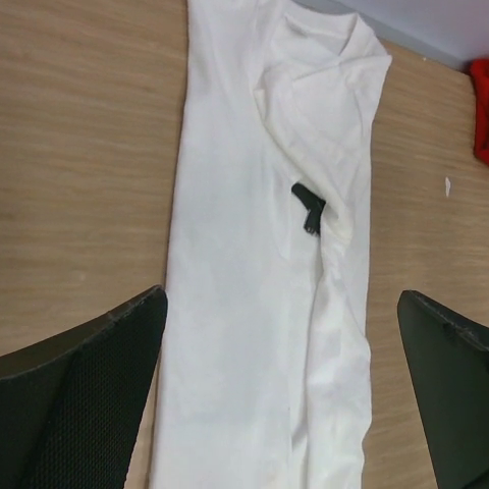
1. how far left-right is the white cloth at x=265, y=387 relative to the hand
left 2.5cm
2. How far to go forward till I'm level with the white cloth?
approx. 6.3cm
